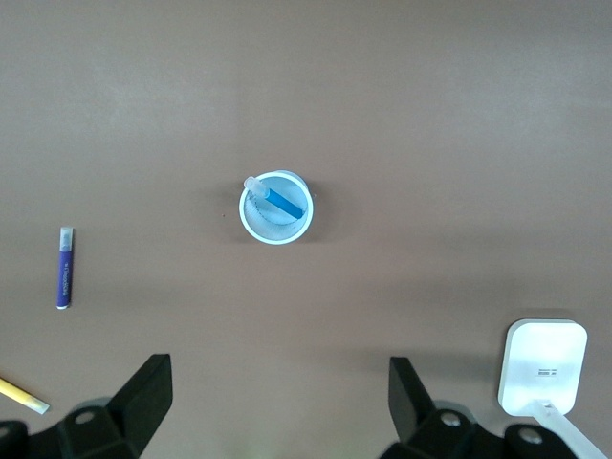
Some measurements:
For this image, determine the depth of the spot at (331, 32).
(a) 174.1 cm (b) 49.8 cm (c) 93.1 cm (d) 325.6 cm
b
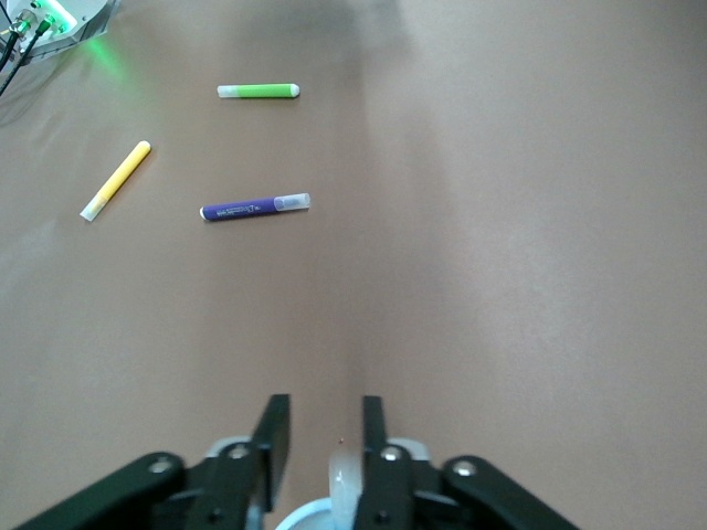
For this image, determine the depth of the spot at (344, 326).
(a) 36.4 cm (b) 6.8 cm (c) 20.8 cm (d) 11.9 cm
a
